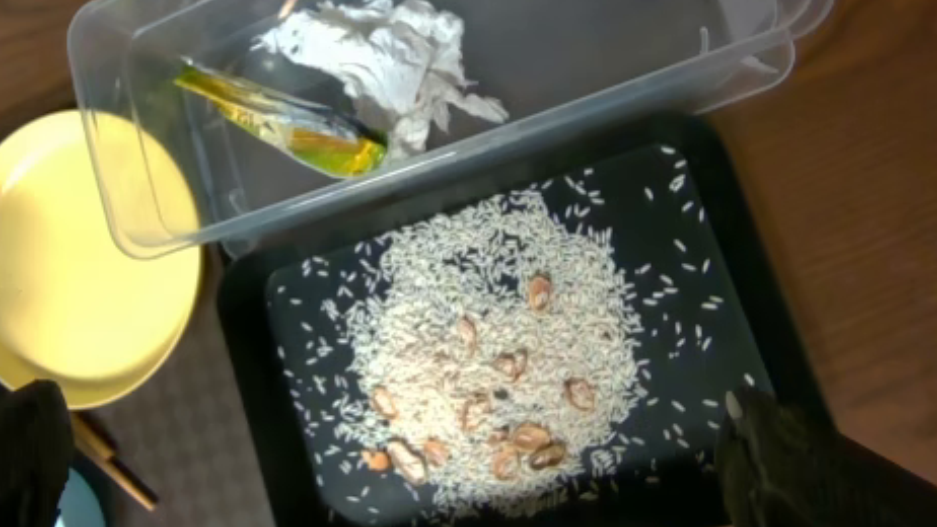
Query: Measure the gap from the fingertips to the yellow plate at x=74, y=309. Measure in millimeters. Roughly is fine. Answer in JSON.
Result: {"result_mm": 391}
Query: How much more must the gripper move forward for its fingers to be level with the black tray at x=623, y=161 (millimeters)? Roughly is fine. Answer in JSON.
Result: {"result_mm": 254}
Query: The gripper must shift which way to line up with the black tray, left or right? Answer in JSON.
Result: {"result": "right"}
